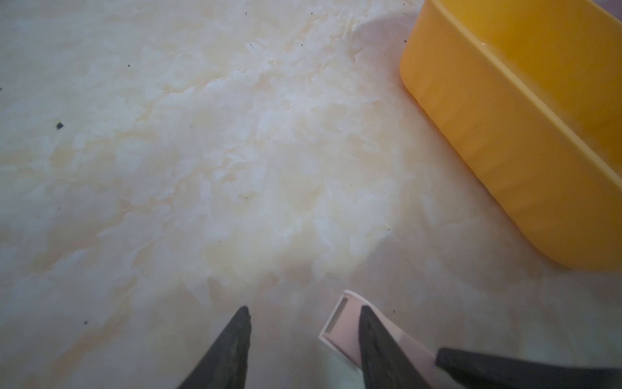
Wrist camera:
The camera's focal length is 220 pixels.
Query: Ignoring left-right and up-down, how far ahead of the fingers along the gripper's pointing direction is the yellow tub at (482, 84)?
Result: About 3.7 in, forward only.
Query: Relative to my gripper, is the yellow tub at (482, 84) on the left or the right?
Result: Pretty sure it's right.
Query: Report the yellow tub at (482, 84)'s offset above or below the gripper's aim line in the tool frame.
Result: Move the gripper 3.3 in up.
